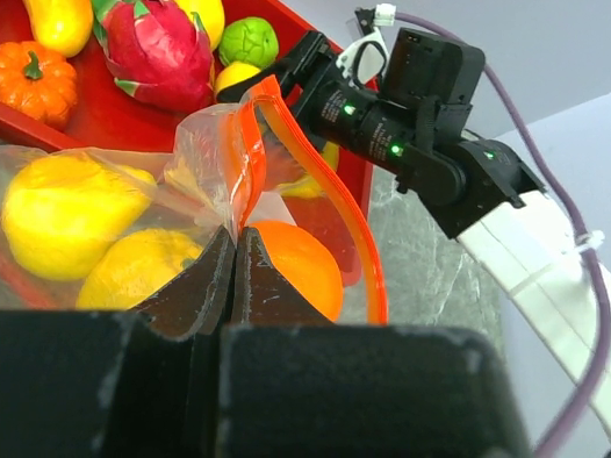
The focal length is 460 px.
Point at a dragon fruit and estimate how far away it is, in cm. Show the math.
Position in the image: (157, 50)
Edge pixels: (101, 44), (183, 11)
Size in the image = √((183 - 101)² + (44 - 11)²) = 88 px
True size ≈ 8.4 cm
Distance = focal length · true size / size in the image = 460 · 8.4 / 88 = 43.9 cm
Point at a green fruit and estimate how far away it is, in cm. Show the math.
Position in the image: (250, 38)
Edge pixels: (221, 43), (277, 43)
Size in the image = 277 - 221 = 56 px
True size ≈ 6.4 cm
Distance = focal length · true size / size in the image = 460 · 6.4 / 56 = 52.6 cm
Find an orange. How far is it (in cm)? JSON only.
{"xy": [324, 288], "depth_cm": 22.2}
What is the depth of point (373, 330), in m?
0.033
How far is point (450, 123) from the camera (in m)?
0.365
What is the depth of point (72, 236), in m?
0.263
